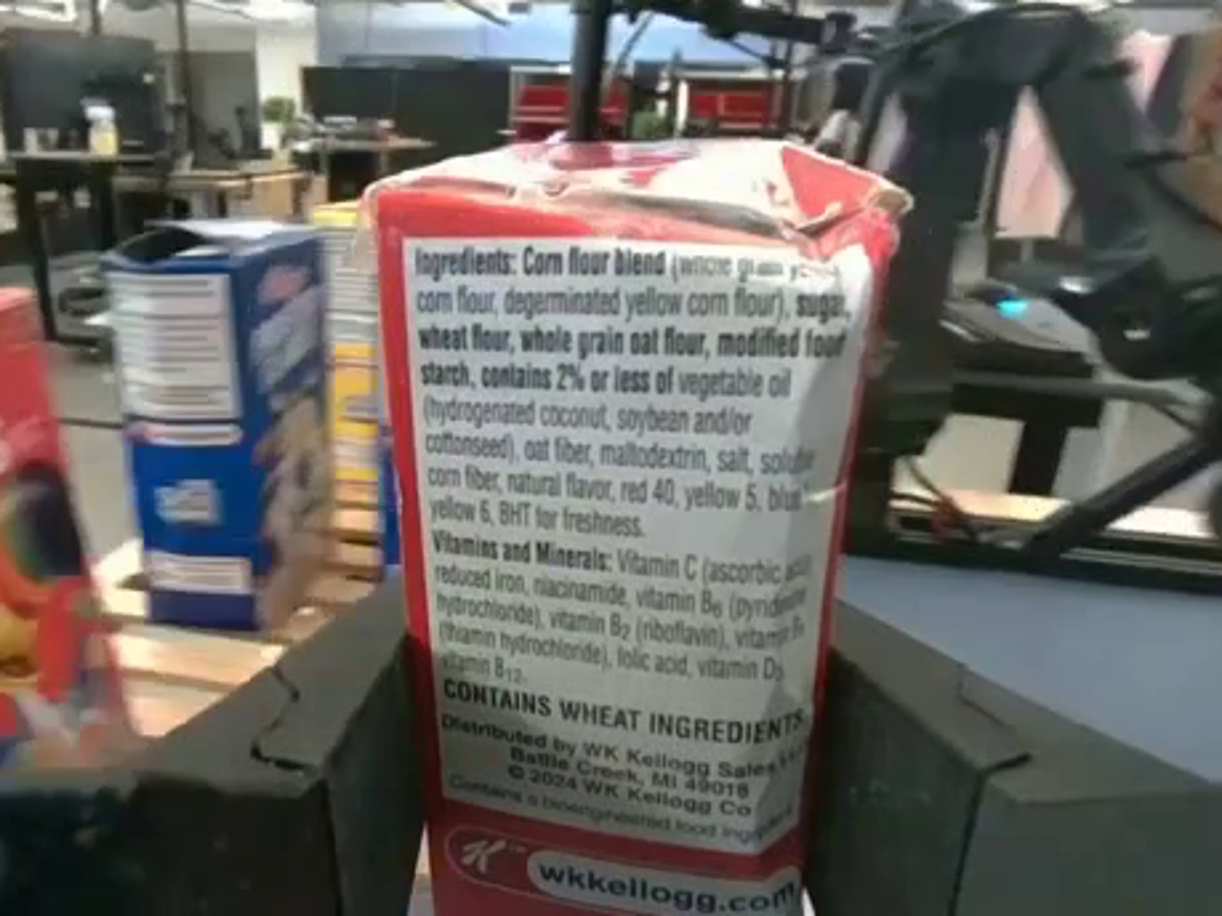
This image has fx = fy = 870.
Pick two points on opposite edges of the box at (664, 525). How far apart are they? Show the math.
Actual size ≈ 3.7 cm
Endpoints: (398, 525), (842, 525)
Size in the image = 842 − 398 = 444 px
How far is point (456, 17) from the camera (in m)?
4.96
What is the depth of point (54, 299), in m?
4.48
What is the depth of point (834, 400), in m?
0.06
